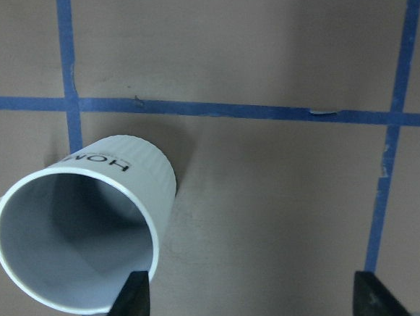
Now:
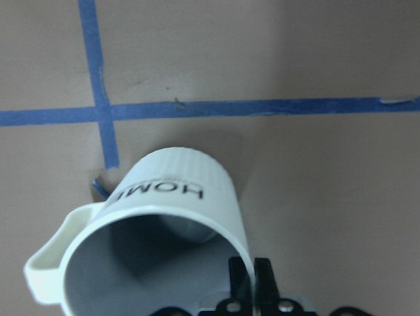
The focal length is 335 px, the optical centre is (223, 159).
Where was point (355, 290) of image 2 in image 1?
[287, 280]
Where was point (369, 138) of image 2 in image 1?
[300, 142]
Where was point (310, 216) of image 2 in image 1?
[249, 209]
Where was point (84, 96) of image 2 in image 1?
[55, 88]
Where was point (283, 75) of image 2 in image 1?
[228, 83]
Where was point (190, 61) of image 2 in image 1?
[149, 65]
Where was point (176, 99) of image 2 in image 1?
[135, 97]
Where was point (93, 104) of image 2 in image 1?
[63, 96]
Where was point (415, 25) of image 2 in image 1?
[339, 49]
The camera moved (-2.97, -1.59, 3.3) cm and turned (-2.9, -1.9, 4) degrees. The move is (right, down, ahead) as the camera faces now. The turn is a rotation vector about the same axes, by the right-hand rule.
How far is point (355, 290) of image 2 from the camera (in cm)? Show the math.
In image 1: (287, 280)
Lens distortion: small
With the camera's turn undone = (287, 280) rotated by (2.9, 1.9, -4) degrees = (305, 257)
Shift in x = 305 - 355 = -50 px
Pixels from centre = 305 - 223 = 82 px
Depth = (focal length * move right - pixels from centre * move ahead) / shift = (335 * (-2.97) - 82 * 3.3) / (-50) = (-994.95 - 270.6) / (-50) = -1265.55 / (-50) = 25.3 cm
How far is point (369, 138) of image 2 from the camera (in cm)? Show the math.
In image 1: (300, 142)
Lens distortion: small
With the camera's turn undone = (300, 142) rotated by (2.9, 1.9, -4) degrees = (310, 119)
Shift in x = 310 - 369 = -59 px
Pixels from centre = 310 - 223 = 87 px
Depth = (focal length * move right - pixels from centre * move ahead) / shift = (335 * (-2.97) - 87 * 3.3) / (-59) = (-994.95 - 287.1) / (-59) = -1282.05 / (-59) = 21.7 cm
